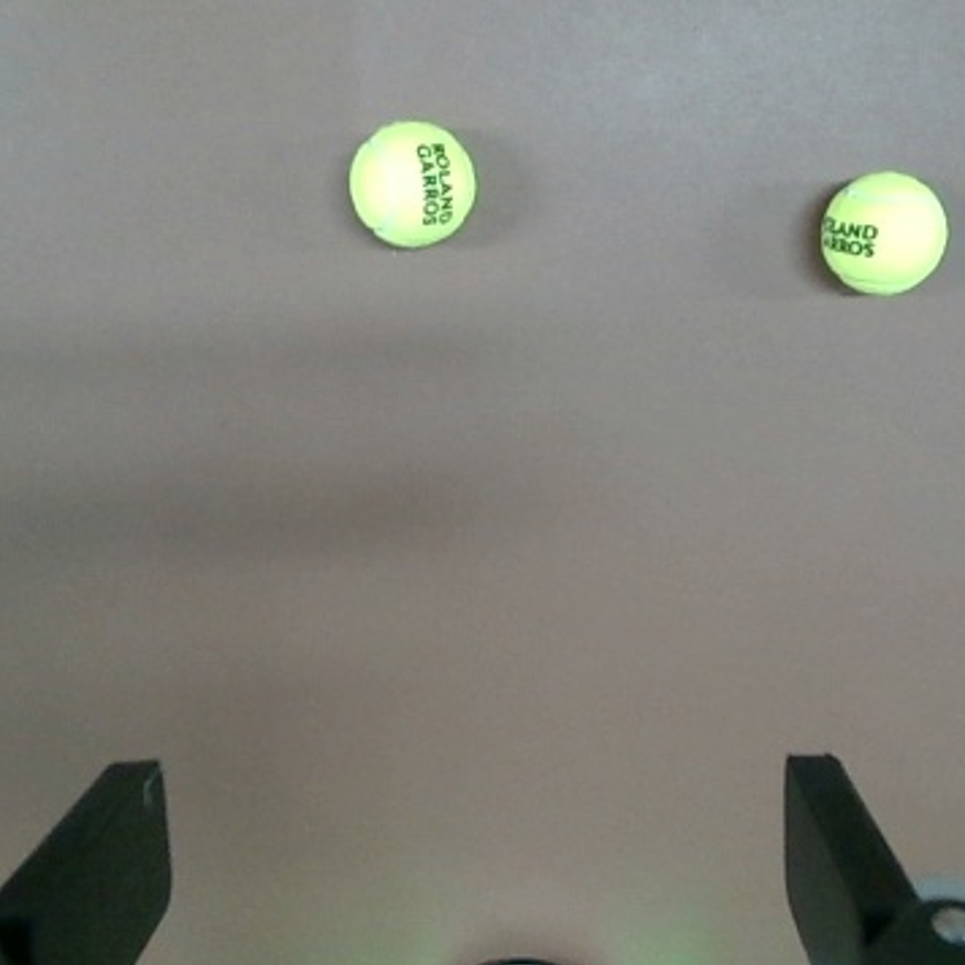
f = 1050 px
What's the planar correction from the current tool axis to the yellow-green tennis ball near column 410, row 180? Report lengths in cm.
left: 5.8, up: 12.7
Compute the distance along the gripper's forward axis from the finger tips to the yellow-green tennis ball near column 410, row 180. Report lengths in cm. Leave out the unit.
41.7
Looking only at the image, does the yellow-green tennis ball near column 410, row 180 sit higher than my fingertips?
yes
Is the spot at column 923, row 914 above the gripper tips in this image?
no
